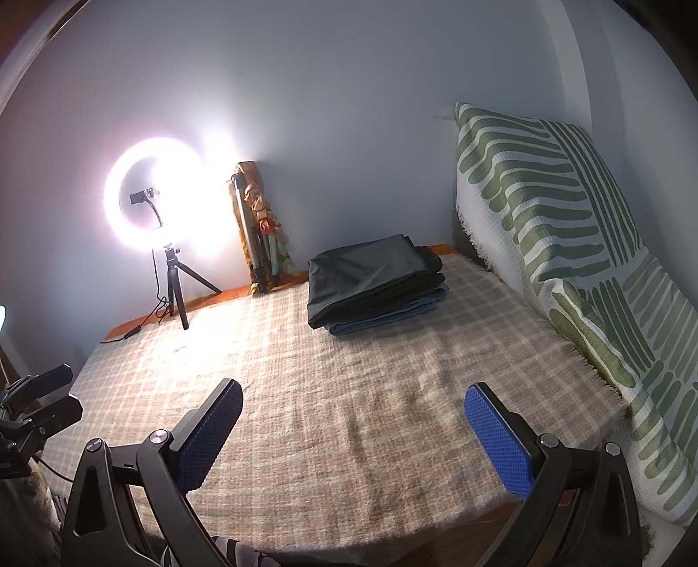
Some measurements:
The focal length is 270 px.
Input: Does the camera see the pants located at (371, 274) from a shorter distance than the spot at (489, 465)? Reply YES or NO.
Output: NO
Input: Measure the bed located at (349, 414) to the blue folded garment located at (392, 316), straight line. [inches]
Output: Around 8.1 inches
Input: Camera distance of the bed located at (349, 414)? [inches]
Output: Around 12.6 inches
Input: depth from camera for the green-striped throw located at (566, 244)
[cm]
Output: Around 42.3 centimetres
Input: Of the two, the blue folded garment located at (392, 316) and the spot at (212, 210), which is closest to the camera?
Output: The blue folded garment located at (392, 316)
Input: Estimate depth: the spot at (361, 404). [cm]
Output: Around 33.0 centimetres
